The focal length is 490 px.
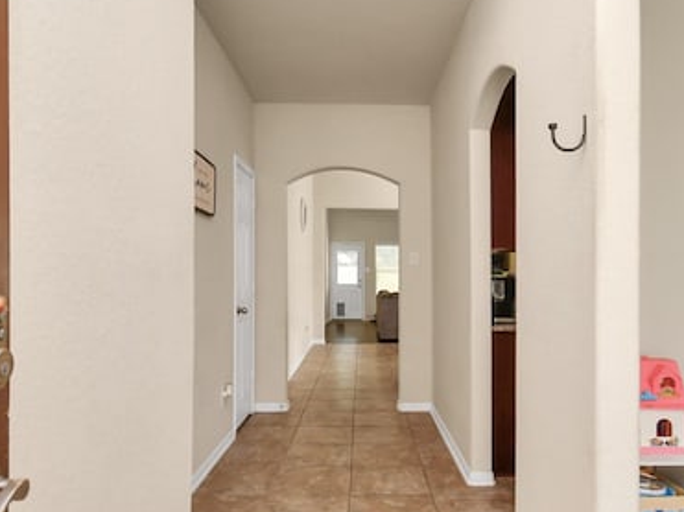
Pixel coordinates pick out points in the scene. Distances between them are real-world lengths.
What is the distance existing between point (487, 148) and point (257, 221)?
7.38 ft

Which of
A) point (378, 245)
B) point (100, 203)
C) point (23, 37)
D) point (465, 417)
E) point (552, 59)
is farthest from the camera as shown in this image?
point (378, 245)

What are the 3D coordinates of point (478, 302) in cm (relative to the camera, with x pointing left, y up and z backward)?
(-80, -28, -280)

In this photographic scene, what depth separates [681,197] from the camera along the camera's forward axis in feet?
6.37

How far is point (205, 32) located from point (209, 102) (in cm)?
41

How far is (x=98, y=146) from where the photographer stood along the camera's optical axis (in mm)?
1263

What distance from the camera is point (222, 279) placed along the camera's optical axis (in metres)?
3.45

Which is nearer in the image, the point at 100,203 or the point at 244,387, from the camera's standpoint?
the point at 100,203

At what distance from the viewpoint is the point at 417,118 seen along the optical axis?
448 centimetres

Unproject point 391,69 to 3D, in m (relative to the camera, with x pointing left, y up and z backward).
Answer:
(-0.38, 1.39, -3.71)

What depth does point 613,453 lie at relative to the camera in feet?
4.24

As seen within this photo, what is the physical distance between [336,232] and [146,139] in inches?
404

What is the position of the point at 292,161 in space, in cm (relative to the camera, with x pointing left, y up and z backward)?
(44, 85, -447)

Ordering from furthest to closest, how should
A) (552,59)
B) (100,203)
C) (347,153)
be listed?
(347,153) → (552,59) → (100,203)

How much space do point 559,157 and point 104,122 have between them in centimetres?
137

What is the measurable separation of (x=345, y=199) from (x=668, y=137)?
7.98 meters

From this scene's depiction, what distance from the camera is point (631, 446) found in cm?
130

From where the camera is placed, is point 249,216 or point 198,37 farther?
point 249,216

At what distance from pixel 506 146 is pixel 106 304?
2.80m

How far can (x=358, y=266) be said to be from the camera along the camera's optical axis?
11836 millimetres

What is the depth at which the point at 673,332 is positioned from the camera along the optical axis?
190cm

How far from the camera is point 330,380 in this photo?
567 cm
